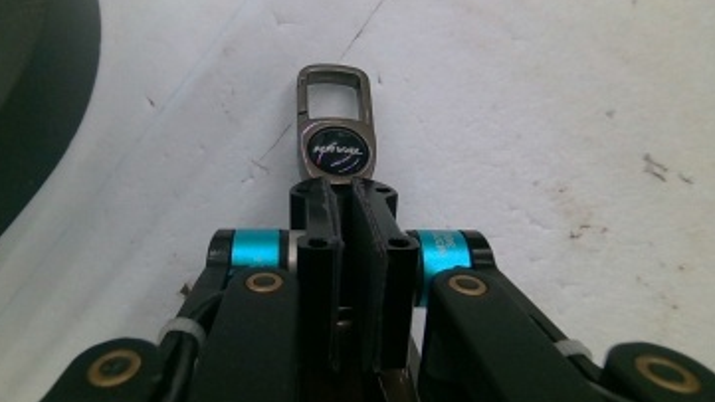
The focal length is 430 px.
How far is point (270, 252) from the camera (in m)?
0.084
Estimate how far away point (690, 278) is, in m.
0.126
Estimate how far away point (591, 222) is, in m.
0.128
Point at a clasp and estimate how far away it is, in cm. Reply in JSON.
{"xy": [333, 133], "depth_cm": 10.1}
